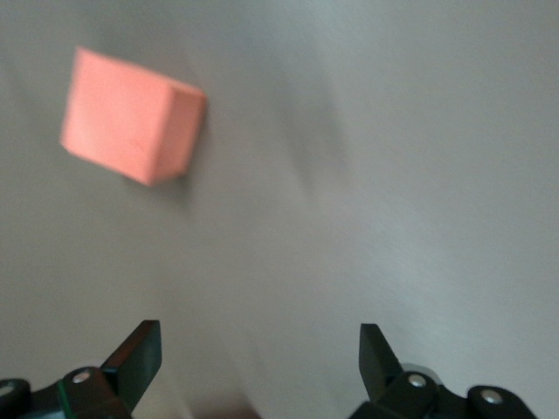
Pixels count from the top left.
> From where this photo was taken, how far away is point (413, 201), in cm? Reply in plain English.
The camera is separated from point (413, 201) by 25.3 cm.
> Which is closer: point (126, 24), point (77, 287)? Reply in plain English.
When point (126, 24) and point (77, 287) are compared by distance to the camera, the closer is point (126, 24).
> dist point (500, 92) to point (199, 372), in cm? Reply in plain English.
The distance separating point (500, 92) and point (199, 372) is roughly 33.5 cm.
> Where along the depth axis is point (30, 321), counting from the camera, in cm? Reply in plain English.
The photo places point (30, 321) at a depth of 32.6 cm.
